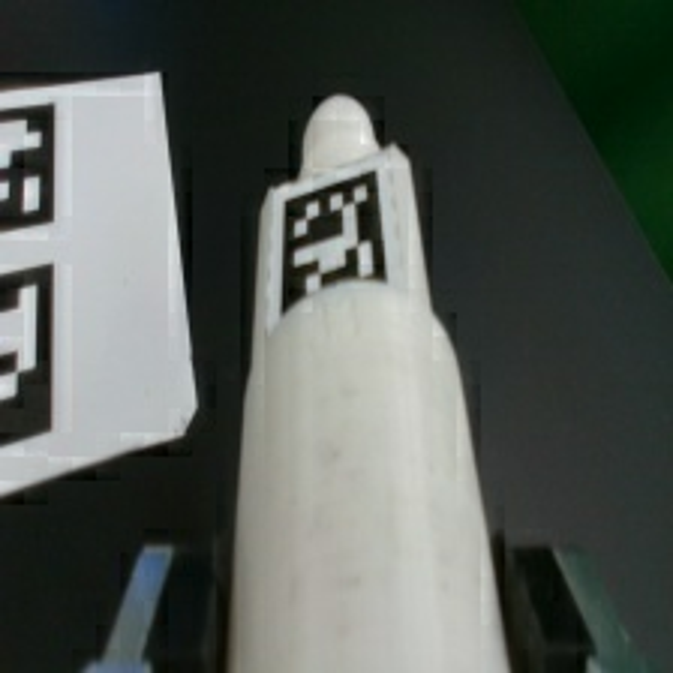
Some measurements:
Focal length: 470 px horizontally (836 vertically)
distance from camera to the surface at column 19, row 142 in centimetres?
21.7
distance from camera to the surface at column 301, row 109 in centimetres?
25.7
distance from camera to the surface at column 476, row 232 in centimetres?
24.0
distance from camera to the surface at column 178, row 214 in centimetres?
21.6
